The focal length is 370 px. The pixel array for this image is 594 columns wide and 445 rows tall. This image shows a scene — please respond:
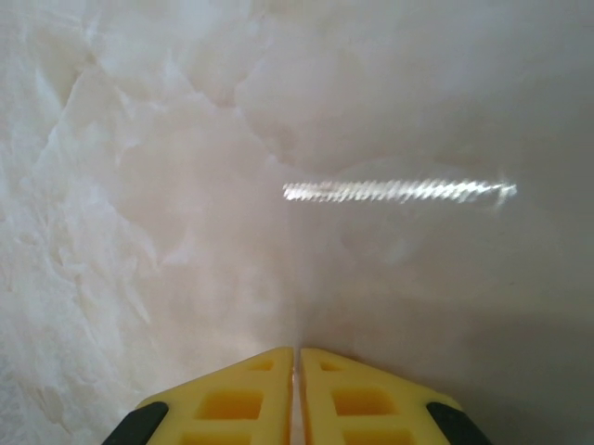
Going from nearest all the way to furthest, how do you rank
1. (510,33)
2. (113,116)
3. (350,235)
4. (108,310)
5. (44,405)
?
(510,33) < (350,235) < (113,116) < (108,310) < (44,405)

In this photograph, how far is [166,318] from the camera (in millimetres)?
128

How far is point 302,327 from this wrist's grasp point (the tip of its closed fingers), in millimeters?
9

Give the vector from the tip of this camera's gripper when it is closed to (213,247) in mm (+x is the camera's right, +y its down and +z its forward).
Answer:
(-25, -29, 14)

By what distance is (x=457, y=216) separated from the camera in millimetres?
67

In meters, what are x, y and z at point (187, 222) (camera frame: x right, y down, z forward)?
(-0.034, -0.001, 0.112)

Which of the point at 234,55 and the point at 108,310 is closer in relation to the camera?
the point at 234,55

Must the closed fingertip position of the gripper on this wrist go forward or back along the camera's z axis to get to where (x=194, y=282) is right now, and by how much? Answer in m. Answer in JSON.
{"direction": "forward", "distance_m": 0.022}

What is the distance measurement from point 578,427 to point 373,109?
6.7cm

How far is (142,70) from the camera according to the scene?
0.111 metres

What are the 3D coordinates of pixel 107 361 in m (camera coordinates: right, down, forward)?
(-0.085, 0.060, 0.162)

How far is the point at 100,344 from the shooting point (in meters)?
0.163

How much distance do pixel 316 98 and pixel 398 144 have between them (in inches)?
0.84

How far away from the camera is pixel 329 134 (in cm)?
7.9

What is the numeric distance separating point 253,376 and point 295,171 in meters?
0.046

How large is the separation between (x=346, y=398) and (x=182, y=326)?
0.072 metres

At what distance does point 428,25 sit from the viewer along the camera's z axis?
0.210ft

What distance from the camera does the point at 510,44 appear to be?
0.190 ft

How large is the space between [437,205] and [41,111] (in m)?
0.168

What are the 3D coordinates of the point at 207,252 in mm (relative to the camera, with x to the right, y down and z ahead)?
(-27, 8, 109)

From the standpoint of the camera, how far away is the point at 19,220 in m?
0.193

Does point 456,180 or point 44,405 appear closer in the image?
point 456,180

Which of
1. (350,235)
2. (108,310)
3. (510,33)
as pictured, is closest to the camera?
(510,33)

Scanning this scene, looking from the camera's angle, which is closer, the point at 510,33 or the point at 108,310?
the point at 510,33

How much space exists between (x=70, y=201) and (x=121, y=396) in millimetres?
89

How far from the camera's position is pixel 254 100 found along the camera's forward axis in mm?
89

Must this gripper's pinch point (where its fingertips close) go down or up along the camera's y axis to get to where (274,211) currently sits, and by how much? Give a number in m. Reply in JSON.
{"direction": "up", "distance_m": 0.039}
